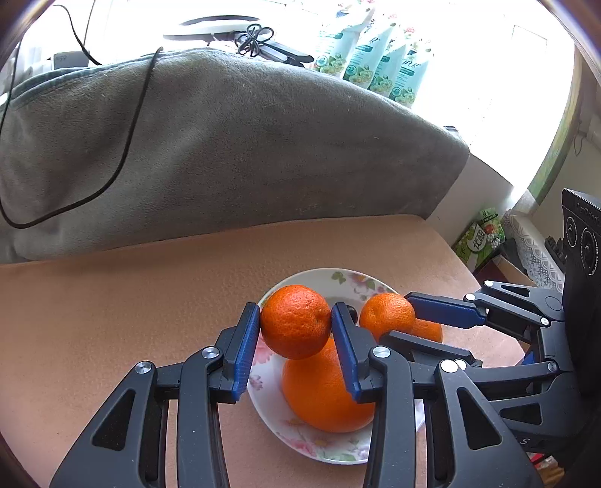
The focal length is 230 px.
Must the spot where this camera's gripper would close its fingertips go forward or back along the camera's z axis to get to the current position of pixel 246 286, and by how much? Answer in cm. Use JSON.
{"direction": "forward", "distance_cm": 9.0}

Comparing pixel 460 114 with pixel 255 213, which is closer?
pixel 255 213

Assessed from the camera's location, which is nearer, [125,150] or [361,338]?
[361,338]

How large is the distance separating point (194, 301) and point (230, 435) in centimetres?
12.3

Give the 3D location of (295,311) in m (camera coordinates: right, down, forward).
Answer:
(0.000, 0.030, 0.110)

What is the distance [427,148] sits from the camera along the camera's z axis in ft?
0.916

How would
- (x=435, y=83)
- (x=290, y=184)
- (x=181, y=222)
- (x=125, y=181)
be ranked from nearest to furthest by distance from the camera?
(x=125, y=181) → (x=181, y=222) → (x=290, y=184) → (x=435, y=83)

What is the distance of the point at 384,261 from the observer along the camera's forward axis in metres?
0.298

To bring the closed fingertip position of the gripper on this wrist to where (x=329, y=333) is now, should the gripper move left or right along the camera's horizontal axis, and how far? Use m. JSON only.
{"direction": "right", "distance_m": 0.018}

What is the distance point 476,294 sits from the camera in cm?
12.2

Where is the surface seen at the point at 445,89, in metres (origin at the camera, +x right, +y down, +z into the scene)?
(0.989, -1.057, 1.010)

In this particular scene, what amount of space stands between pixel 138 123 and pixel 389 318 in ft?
0.733

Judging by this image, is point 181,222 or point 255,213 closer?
point 181,222

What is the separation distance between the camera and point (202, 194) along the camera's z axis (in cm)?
18.6

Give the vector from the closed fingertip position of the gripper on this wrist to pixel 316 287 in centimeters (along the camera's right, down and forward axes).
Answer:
(1.9, 0.1, 8.7)

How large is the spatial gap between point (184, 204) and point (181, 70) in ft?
0.381

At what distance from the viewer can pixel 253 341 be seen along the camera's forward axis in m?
0.098

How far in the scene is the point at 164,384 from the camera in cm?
6.2

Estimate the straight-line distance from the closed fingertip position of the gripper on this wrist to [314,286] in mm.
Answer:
88

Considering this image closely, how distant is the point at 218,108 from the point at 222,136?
0.92 inches

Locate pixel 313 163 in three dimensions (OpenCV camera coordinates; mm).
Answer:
(18, -88, 224)

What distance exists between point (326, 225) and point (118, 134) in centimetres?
26.3

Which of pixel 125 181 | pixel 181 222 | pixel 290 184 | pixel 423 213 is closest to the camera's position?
pixel 125 181

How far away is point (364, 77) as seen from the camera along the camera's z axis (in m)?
0.337

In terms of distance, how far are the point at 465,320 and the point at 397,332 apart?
57mm

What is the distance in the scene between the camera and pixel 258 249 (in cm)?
25.0

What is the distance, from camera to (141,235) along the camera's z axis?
0.188 meters
